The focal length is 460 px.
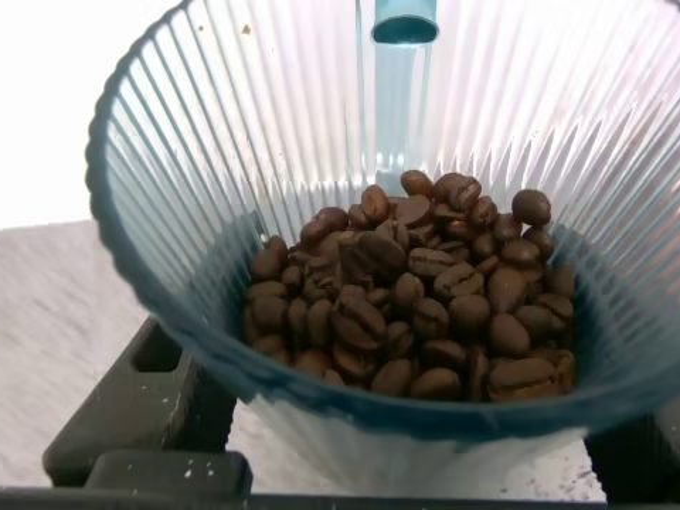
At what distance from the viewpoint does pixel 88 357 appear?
0.272 meters

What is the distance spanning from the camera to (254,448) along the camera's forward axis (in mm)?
219

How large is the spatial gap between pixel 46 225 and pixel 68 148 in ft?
0.275

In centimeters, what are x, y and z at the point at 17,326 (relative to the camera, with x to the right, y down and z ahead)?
(-20.7, 4.6, 30.0)

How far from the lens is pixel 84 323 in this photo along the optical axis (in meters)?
0.288

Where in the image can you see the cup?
[267,143]

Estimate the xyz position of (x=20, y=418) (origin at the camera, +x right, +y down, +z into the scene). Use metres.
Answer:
(-0.178, 0.091, 0.259)

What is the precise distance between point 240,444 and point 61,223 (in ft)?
0.774

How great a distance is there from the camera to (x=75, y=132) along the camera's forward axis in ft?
0.953

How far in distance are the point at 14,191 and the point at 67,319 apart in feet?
0.370

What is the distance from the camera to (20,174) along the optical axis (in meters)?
0.321

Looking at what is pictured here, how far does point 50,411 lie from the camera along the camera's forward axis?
0.844 feet

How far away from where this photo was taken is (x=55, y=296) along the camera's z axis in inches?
12.09

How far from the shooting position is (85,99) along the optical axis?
270 mm
